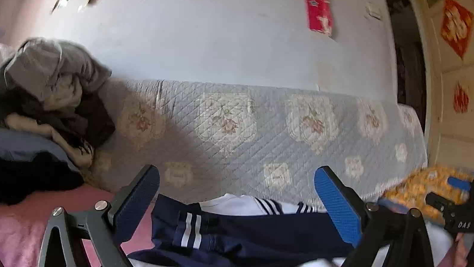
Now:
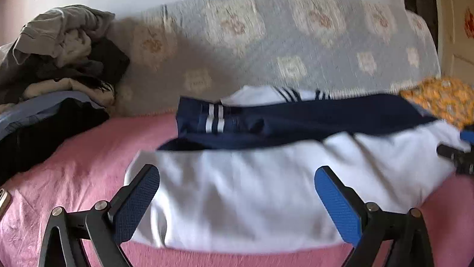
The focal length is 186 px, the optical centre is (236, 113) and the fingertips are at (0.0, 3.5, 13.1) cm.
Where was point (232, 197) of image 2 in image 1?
out of view
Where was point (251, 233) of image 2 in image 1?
out of view
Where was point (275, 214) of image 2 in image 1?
out of view
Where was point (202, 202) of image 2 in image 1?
out of view
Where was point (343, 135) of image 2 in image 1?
[321, 261]
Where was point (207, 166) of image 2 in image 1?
out of view
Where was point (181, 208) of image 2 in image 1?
out of view
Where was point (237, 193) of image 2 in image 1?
out of view
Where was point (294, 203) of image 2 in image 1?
out of view
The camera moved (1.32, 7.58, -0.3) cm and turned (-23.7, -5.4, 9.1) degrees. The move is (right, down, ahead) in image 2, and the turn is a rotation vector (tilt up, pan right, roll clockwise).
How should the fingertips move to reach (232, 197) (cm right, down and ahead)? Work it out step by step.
Same point in image 1: out of view, so can't triangulate
Depth ≈ 18.7 cm
Right of the camera ≈ -0.5 cm
Down from the camera ≈ 9.1 cm
Offset = (right, down, depth) − fingertips = (-0.5, 9.1, 18.7) − (0.0, 3.5, 13.1) = (-0.5, 5.6, 5.6) cm
If I closed now, would that point be between the fingertips? no
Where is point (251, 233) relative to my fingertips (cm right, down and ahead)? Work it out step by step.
Same point in image 1: out of view, so can't triangulate
Depth ≈ 14.1 cm
Right of the camera ≈ 1.4 cm
Down from the camera ≈ 10.8 cm
Offset = (right, down, depth) − fingertips = (1.4, 10.8, 14.1) − (0.0, 3.5, 13.1) = (1.4, 7.3, 1.0) cm
If I closed now, would that point be between the fingertips? no
